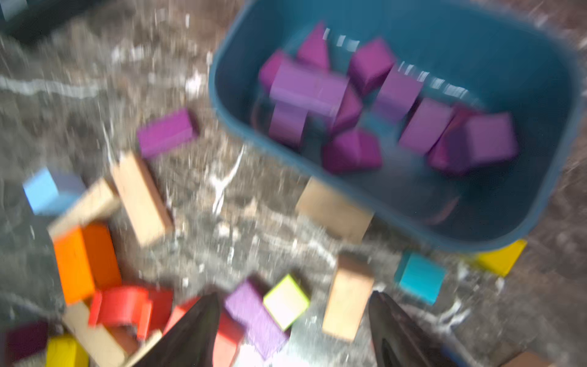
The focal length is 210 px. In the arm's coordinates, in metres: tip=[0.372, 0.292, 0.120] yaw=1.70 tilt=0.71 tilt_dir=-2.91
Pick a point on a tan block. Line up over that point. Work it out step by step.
Tan block: pixel (143, 204)
Spot straight below the gripper: (301, 273)
Error right in the picture ≈ -0.157 m
Error up in the picture ≈ 0.060 m
Picture right, in the arm's axes = (cos(yaw), sin(yaw)) = (cos(1.70), sin(1.70)) = (-0.129, 0.992)
Picture up, in the arm's axes = (-sin(yaw), cos(yaw)) = (-0.992, -0.129)
Move = error right × picture right + error up × picture up = -0.157 × (-0.129, 0.992) + 0.060 × (-0.992, -0.129) = (-0.039, -0.163) m
Goal = tip + move = (0.372, 0.292) + (-0.039, -0.163) = (0.333, 0.129) m
Distance to move = √((-0.039)² + (-0.163)²) = 0.168 m
Lined up already (within 0.02 m)? 0.168 ≥ 0.02, so no
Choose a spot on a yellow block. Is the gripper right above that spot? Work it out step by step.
Yellow block: pixel (66, 353)
Spot straight below the gripper: (301, 273)
Error right in the picture ≈ -0.218 m
Error up in the picture ≈ -0.068 m
Picture right, in the arm's axes = (cos(yaw), sin(yaw)) = (cos(1.70), sin(1.70)) = (-0.129, 0.992)
Picture up, in the arm's axes = (-sin(yaw), cos(yaw)) = (-0.992, -0.129)
Move = error right × picture right + error up × picture up = -0.218 × (-0.129, 0.992) + (-0.068) × (-0.992, -0.129) = (0.096, -0.207) m
Goal = tip + move = (0.372, 0.292) + (0.096, -0.207) = (0.468, 0.085) m
Distance to move = √(0.096² + (-0.207)²) = 0.228 m
Lined up (within 0.02 m)? 0.228 ≥ 0.02, so no
